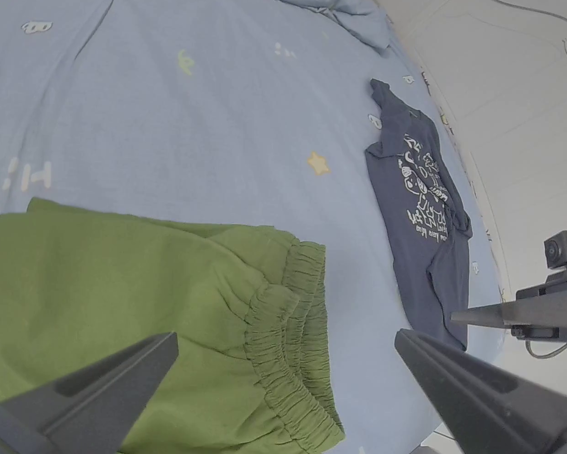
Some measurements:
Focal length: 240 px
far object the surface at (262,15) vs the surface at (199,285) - the surface at (262,15)
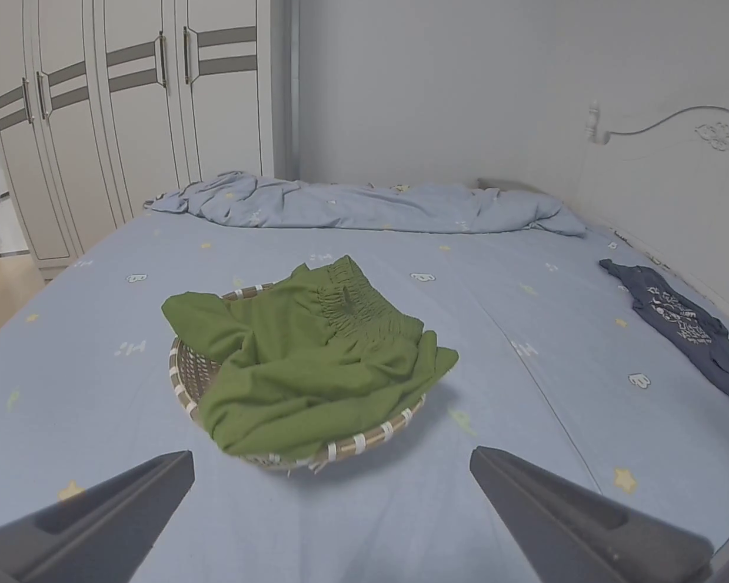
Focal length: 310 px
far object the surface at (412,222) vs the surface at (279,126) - the surface at (279,126)
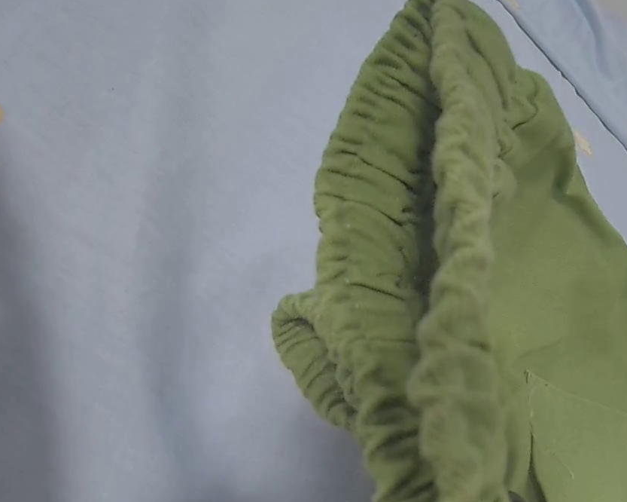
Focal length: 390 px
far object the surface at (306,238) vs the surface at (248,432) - the surface at (306,238)
